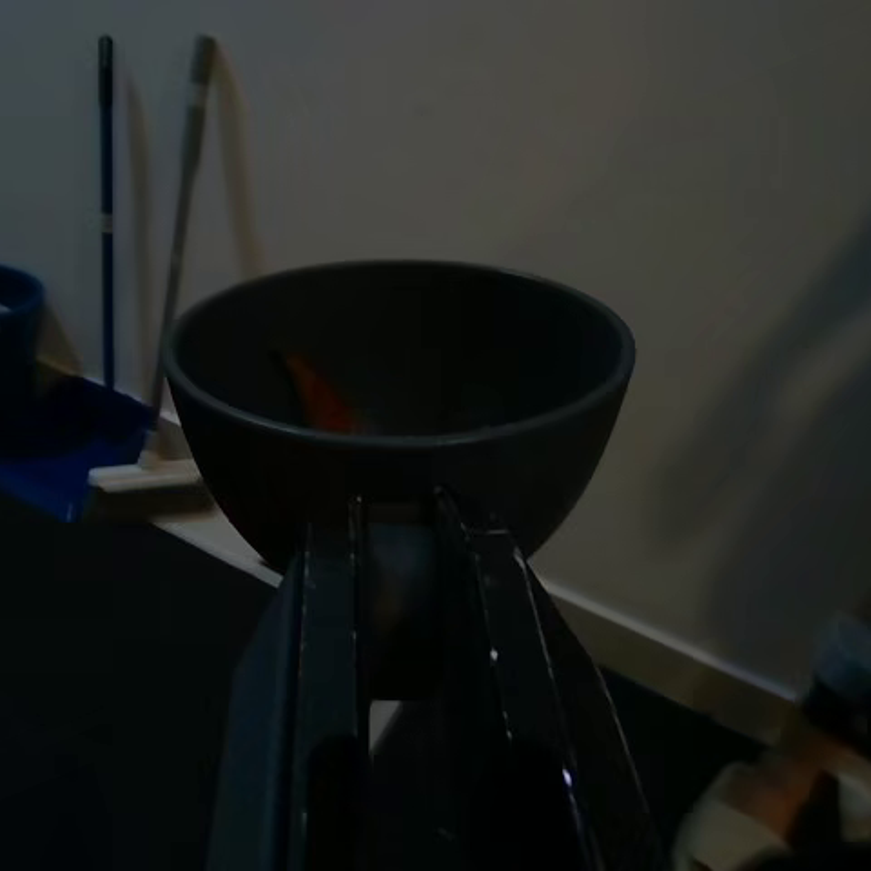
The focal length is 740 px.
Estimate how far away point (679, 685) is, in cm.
100.3
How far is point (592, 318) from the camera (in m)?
0.157
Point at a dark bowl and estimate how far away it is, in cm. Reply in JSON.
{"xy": [467, 381], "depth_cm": 18.8}
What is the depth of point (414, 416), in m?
0.194
